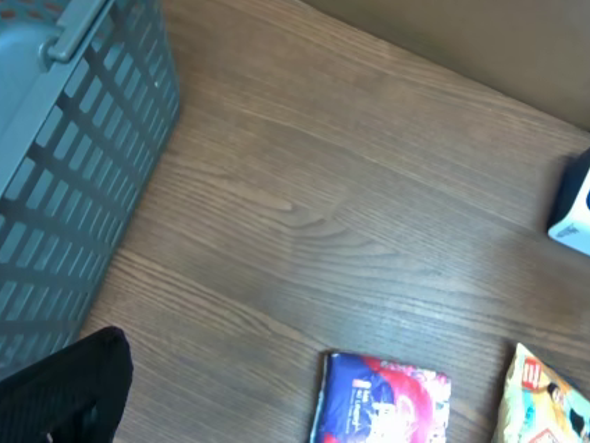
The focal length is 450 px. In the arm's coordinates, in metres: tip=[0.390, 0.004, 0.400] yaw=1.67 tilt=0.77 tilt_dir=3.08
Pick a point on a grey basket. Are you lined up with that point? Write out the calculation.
Grey basket: at (46, 81)
Spot straight below the gripper: (298, 338)
Offset right in the image ≈ -0.153 m
Offset up in the image ≈ 0.136 m
Image right, in the arm's axes = (cos(yaw), sin(yaw)) = (cos(1.67), sin(1.67)) = (-0.099, 0.995)
Image up, in the arm's axes = (-sin(yaw), cos(yaw)) = (-0.995, -0.099)
Move = offset right * image right + offset up * image up = -0.153 * (-0.099, 0.995) + 0.136 * (-0.995, -0.099) = (-0.120, -0.166) m
Target = tip + move = (0.390, 0.004) + (-0.120, -0.166) = (0.270, -0.162) m
Length of the move = sqrt((-0.120)^2 + (-0.166)^2) = 0.205 m
Lined up (within 0.02 m)? 0.205 >= 0.02, so no
